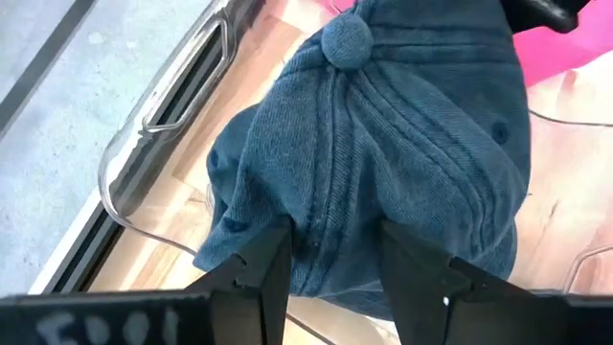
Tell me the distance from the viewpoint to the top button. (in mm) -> 100
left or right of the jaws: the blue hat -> right
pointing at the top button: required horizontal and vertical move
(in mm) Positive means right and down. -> [2, -64]
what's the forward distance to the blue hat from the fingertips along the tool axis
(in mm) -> 6
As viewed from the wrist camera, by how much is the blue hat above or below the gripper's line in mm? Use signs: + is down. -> -33
